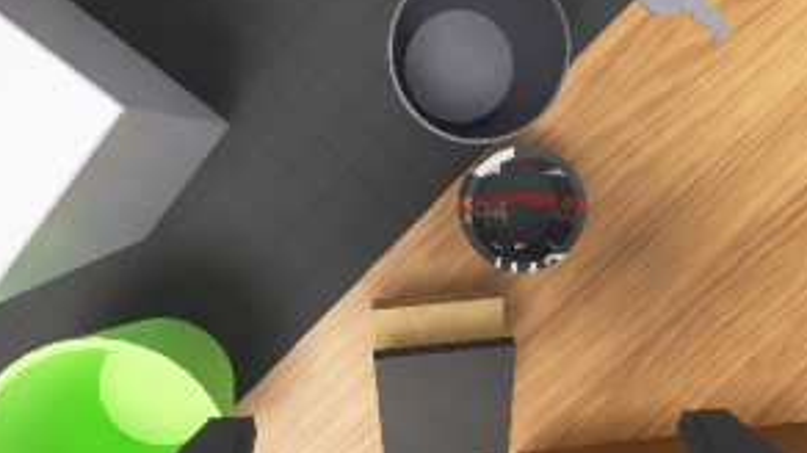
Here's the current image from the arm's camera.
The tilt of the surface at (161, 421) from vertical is 90°.
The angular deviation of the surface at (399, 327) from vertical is 90°.
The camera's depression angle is 83°.
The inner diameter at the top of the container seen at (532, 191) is 0.041 m.
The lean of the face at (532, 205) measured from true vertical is 90°.
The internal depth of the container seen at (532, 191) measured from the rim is 0.024 m.
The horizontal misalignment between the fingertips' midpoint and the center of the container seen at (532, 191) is 0.052 m.
